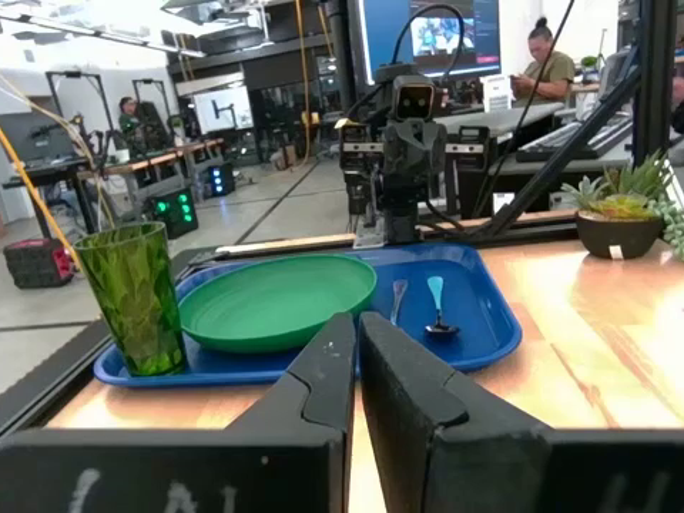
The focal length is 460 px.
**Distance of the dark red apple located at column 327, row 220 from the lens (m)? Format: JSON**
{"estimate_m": null}

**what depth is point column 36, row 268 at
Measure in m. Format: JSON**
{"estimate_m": 3.75}

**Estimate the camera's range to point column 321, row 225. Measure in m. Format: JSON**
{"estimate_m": 3.99}

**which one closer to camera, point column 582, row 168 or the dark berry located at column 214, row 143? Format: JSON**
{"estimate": null}

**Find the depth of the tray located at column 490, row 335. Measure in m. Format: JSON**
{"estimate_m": 0.48}

